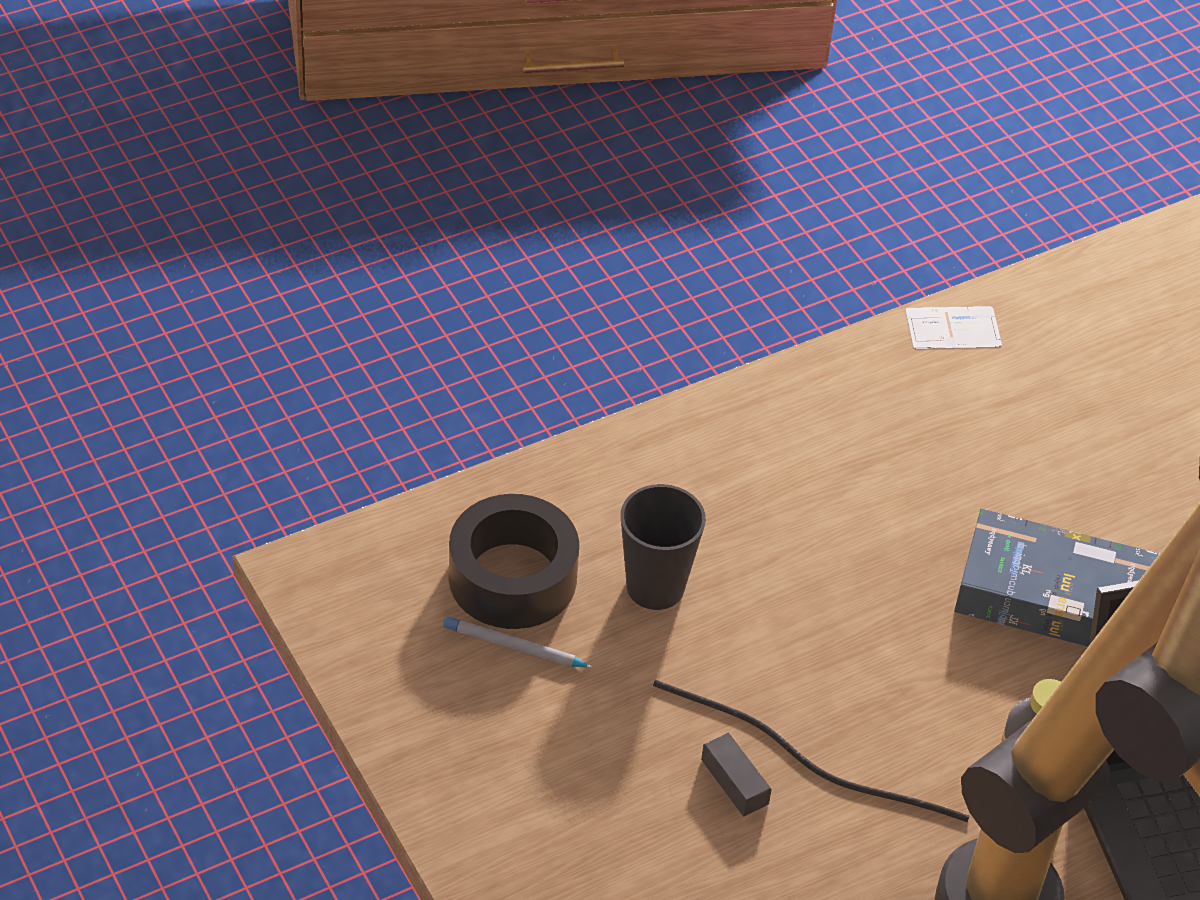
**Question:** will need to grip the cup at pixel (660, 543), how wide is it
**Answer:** 0.2 ft

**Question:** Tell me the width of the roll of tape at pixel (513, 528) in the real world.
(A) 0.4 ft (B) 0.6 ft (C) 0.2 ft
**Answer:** (A)

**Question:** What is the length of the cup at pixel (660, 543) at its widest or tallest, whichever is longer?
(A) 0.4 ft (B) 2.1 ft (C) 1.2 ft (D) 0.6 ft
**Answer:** (A)

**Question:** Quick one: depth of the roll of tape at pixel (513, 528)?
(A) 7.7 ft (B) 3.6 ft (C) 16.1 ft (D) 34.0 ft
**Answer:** (A)

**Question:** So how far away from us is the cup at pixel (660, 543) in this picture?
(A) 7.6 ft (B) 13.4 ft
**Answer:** (A)

